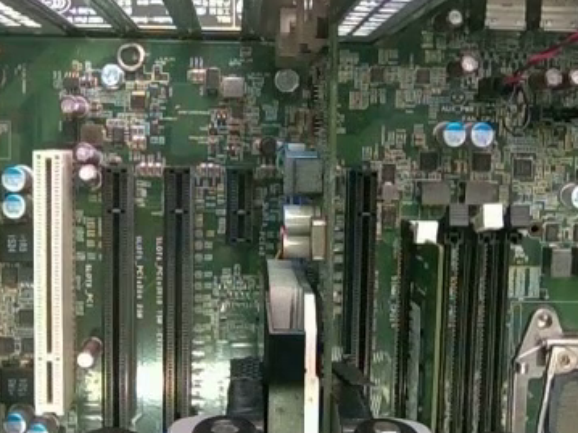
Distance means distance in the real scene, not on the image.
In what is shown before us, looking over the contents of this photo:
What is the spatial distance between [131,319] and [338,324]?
0.233 feet

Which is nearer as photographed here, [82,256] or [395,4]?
[395,4]

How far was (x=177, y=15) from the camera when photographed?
177 mm

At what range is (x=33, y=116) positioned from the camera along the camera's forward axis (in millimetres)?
207

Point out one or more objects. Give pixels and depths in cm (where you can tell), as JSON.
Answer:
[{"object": "green motherboard", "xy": [153, 108], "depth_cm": 21.0}, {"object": "gpu", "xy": [290, 353]}]

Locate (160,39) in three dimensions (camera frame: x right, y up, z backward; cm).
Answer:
(-4.3, 5.9, -20.8)

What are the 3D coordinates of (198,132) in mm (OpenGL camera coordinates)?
(-30, 28, -212)

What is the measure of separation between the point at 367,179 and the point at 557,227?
7.0cm

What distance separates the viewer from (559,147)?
8.75 inches

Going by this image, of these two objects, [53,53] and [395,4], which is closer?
[395,4]

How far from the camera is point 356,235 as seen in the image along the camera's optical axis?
0.717 ft

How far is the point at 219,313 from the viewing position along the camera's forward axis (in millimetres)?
220

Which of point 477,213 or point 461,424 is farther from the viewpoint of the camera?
point 461,424

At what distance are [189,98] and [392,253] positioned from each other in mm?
87

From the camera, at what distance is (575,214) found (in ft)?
0.741

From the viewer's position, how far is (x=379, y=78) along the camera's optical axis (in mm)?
215

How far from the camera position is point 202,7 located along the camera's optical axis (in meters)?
0.171

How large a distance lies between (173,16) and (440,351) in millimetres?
144
